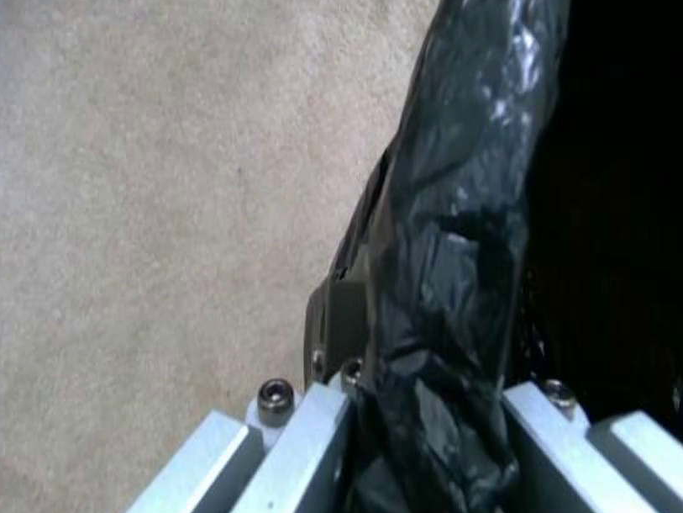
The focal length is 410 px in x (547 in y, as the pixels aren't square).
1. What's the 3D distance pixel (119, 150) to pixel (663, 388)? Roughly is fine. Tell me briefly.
~47 cm
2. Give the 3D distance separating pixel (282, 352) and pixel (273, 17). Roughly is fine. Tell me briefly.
They're about 31 cm apart.
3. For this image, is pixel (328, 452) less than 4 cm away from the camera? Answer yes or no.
No.
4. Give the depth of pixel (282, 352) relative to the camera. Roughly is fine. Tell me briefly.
Depth: 42 cm.
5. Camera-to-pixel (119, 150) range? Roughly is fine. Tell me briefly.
43 cm from the camera.
